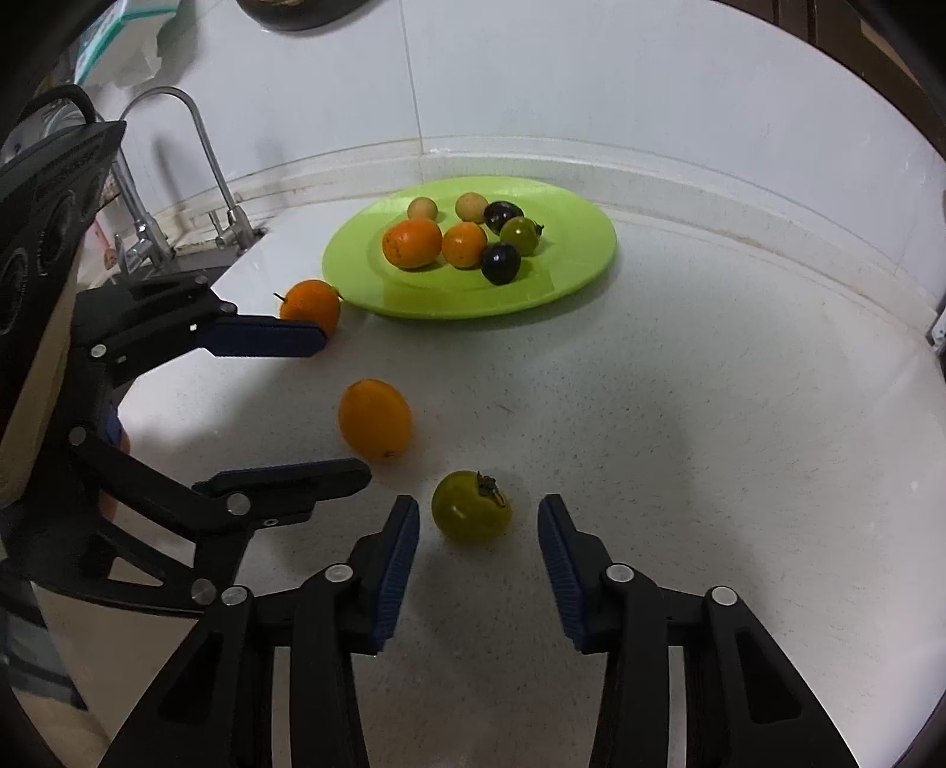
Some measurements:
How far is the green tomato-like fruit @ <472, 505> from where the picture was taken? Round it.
0.12 m or so.
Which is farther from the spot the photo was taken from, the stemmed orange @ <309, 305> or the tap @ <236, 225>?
The more distant is the tap.
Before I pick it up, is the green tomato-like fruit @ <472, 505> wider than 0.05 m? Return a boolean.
false
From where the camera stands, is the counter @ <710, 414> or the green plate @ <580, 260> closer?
It's the counter.
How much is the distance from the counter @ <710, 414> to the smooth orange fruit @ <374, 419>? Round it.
Straight line: 0.16 m.
